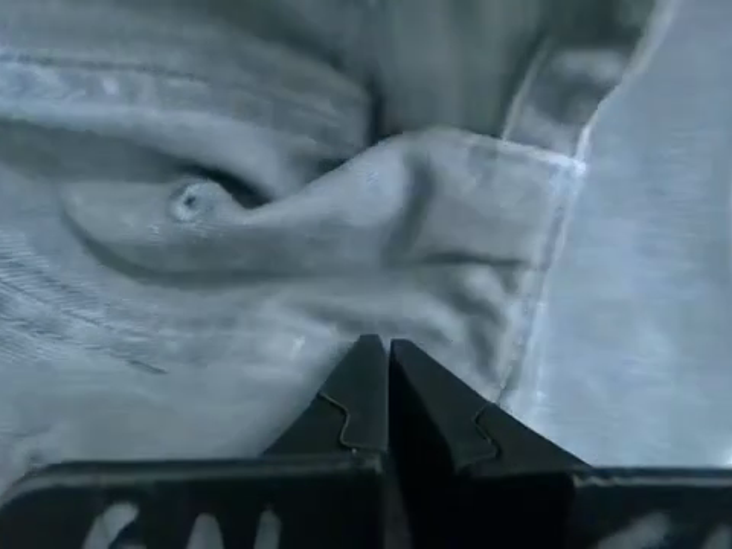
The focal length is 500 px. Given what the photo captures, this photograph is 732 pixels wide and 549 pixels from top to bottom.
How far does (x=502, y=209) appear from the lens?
153 mm

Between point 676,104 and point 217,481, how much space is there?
0.175m

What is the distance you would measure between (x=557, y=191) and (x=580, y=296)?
0.138ft

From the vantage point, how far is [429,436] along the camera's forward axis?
0.074 m

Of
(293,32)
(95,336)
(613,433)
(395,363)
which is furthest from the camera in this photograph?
(613,433)

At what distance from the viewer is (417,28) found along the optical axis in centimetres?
13.1

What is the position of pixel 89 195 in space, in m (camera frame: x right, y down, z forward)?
(-0.079, -0.022, 0.139)

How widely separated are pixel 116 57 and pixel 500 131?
108 mm

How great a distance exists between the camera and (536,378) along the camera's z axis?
0.611ft

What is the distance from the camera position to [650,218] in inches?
6.68

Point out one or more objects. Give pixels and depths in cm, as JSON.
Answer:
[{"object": "grey-blue denim hat", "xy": [322, 199], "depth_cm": 14.1}]

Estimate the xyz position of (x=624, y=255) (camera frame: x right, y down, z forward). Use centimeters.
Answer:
(9.0, -0.7, 17.4)

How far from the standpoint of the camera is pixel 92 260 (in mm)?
145

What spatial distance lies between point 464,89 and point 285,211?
6.2cm

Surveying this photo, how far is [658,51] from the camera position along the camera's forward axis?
0.147 meters

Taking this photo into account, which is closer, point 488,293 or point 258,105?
point 258,105

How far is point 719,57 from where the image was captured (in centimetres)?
15.0

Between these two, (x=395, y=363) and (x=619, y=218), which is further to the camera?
(x=619, y=218)
